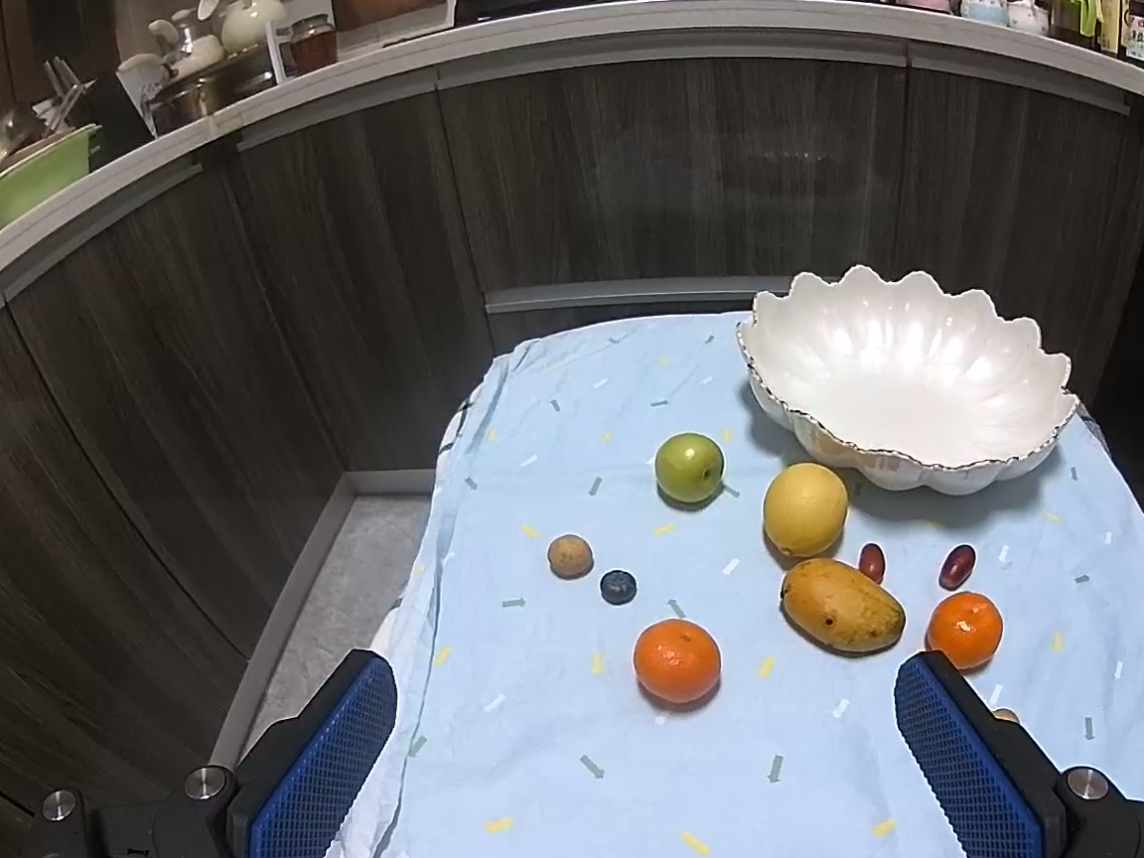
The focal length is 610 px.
Would the lemon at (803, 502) be cut away before the middle if you cropped the photo bit by bit from its left side? -> no
Should a gripper that must stay clear of the lemon avoid moving left from the blueberry, as seen by the camera? -> no
